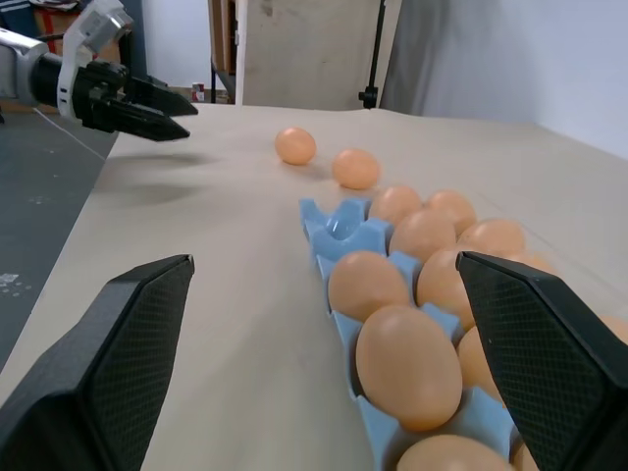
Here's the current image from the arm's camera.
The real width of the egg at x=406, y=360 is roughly 4.1 centimetres.
